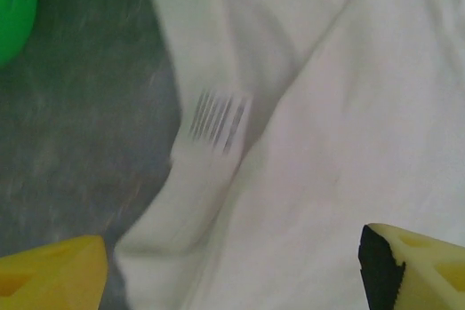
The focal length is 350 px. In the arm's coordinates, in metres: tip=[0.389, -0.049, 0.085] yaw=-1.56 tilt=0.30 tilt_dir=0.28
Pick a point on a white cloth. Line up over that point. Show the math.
White cloth: pixel (320, 166)
Where the gripper would land: (245, 161)
Error right in the picture ≈ 0.035 m
Error up in the picture ≈ -0.001 m
Picture right, in the arm's axes = (cos(yaw), sin(yaw)) = (cos(-1.56), sin(-1.56)) = (0.011, -1.000)
Picture up, in the arm's axes = (-sin(yaw), cos(yaw)) = (1.000, 0.011)
Move = error right × picture right + error up × picture up = 0.035 × (0.011, -1.000) + (-0.001) × (1.000, 0.011) = (-0.001, -0.035) m
New position = tip + move = (0.389, -0.049) + (-0.001, -0.035) = (0.388, -0.084) m
Length of the move = √((-0.001)² + (-0.035)²) = 0.035 m
Already lined up (within 0.02 m)? 0.035 ≥ 0.02, so no
